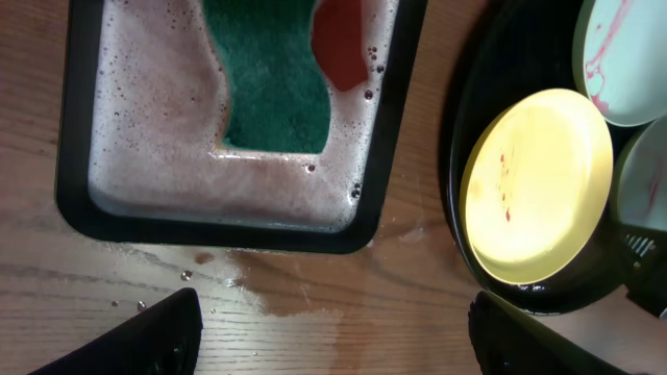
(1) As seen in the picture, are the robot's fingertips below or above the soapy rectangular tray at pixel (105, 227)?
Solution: The robot's fingertips appear below the soapy rectangular tray at pixel (105, 227) in the picture.
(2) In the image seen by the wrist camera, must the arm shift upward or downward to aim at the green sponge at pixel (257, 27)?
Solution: Up.
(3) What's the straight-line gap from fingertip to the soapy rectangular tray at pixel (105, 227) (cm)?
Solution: Something like 17.4 centimeters.
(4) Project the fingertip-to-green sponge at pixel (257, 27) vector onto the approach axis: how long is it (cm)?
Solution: Roughly 15.1 centimeters ahead of the tips.
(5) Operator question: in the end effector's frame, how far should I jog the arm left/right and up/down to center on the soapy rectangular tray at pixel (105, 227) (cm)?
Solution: Move 13.8 centimeters left and 3.8 centimeters down.
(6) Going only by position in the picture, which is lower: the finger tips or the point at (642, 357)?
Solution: The point at (642, 357) is lower in the picture.
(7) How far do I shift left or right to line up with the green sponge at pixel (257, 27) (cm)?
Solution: Around 4.6 centimeters left.
